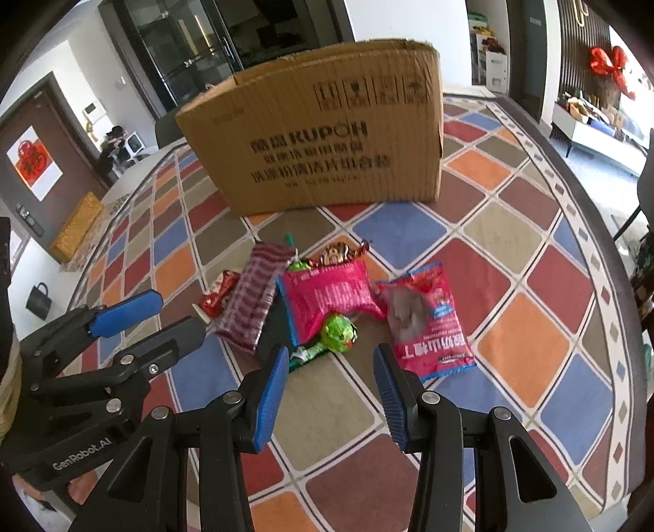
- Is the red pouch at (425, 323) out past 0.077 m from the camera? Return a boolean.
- true
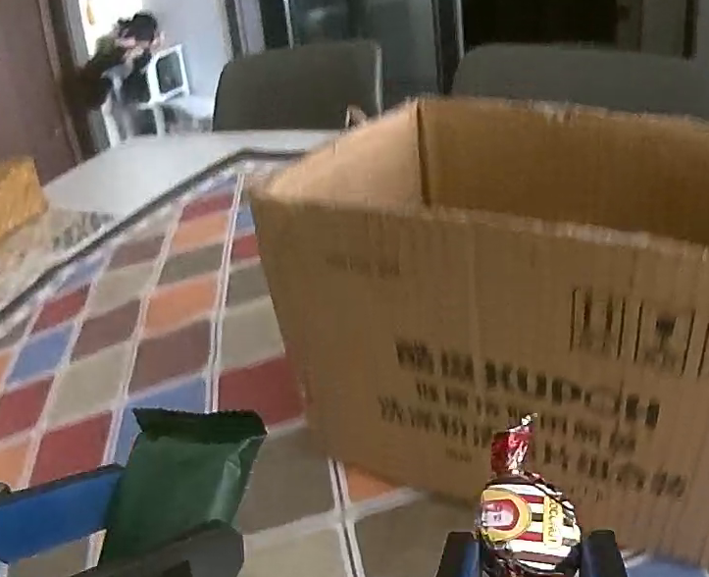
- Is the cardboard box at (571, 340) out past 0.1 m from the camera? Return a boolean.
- true
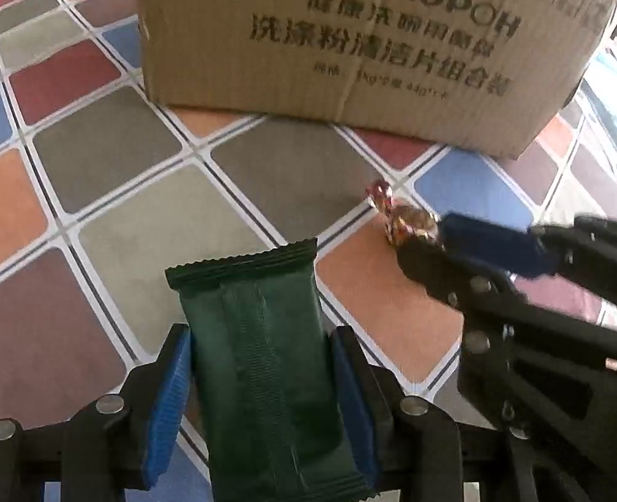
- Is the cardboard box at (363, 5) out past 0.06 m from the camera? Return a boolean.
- true
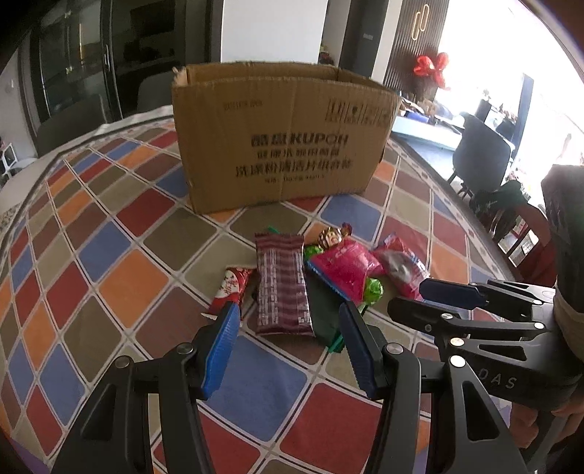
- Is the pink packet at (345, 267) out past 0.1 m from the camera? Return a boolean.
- true
